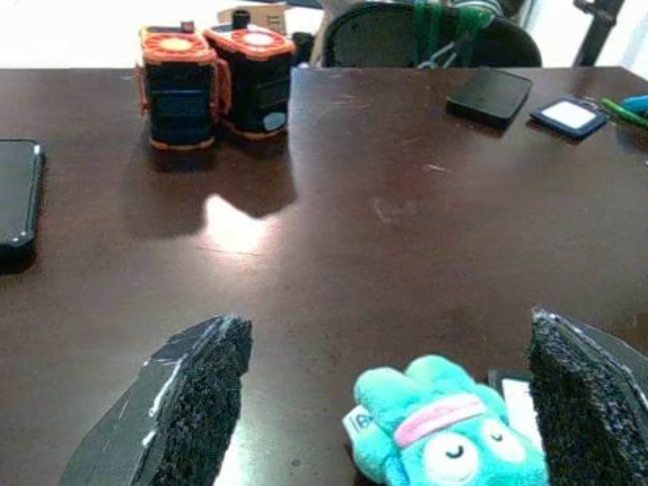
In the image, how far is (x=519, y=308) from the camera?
1.200 ft

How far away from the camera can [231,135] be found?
1.722 feet

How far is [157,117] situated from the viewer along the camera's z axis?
18.31 inches

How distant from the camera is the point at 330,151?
20.66 inches

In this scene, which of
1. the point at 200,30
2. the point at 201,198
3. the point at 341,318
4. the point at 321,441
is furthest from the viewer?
the point at 200,30

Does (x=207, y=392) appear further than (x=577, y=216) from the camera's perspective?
No

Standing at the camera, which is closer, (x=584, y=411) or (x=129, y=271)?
(x=584, y=411)

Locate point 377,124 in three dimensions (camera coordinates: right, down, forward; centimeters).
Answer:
(6.0, -13.1, 59.0)

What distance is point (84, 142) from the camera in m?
0.48

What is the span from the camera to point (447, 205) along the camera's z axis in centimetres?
46.7

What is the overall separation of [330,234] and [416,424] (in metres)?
0.20

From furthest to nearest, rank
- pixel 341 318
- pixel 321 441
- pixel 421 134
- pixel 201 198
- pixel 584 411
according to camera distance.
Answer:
pixel 421 134 → pixel 201 198 → pixel 341 318 → pixel 321 441 → pixel 584 411

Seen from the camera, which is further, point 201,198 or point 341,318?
point 201,198

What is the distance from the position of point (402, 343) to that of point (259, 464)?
11.8 centimetres

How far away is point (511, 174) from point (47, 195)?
0.42 m

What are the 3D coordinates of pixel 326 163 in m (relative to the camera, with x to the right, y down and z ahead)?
(0.004, -0.075, 0.504)

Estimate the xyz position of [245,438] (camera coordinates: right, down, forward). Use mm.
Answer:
(-39, 96, 261)

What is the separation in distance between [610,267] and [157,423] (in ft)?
1.39

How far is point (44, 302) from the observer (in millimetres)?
321

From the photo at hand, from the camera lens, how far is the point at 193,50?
1.496 ft

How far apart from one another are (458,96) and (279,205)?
0.34m

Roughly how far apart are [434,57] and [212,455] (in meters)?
1.01

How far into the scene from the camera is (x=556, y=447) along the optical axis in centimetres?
9.1
